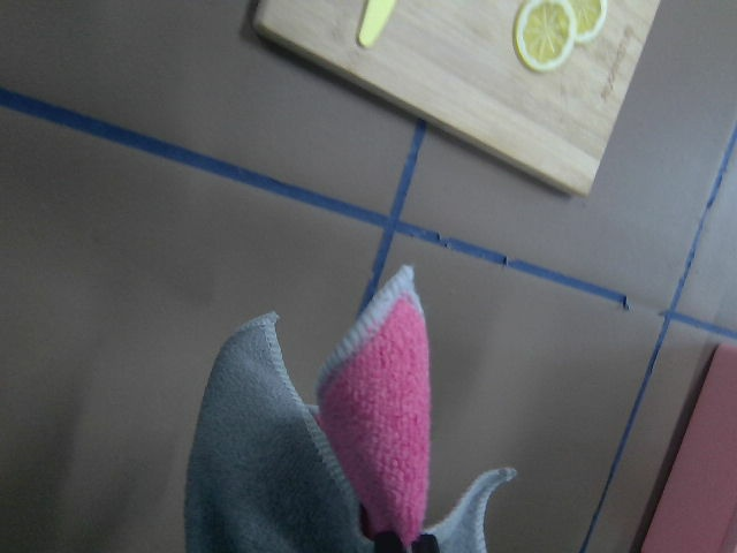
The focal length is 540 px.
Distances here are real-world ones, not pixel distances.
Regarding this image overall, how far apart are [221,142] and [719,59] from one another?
533mm

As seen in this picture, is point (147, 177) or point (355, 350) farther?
point (147, 177)

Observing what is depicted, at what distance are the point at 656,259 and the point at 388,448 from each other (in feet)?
1.75

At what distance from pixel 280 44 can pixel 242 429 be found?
0.26 metres

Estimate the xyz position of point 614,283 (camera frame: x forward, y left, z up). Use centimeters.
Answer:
(56.4, -25.8, -0.5)

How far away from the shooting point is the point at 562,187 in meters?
0.49

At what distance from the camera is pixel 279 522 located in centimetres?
19.2

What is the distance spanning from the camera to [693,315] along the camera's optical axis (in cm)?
64.2

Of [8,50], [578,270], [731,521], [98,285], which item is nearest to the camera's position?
[8,50]

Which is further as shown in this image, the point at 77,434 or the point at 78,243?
the point at 77,434

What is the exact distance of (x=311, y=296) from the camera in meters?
0.41

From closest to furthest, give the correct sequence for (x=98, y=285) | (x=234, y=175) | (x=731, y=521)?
(x=98, y=285) → (x=234, y=175) → (x=731, y=521)

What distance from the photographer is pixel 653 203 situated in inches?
22.23

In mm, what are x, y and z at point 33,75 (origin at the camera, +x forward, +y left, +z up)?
(300, 189, 115)

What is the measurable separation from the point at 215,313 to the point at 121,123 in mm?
137

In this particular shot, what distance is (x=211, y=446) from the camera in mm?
217

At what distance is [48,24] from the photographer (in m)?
0.30

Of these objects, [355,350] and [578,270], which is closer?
[355,350]

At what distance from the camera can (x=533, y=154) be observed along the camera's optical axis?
45.8 centimetres

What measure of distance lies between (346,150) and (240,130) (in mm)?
79

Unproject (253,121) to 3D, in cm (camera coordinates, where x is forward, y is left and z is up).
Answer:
(36.1, 7.8, 10.6)

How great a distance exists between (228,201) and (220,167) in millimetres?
23

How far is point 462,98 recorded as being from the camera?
0.41 metres
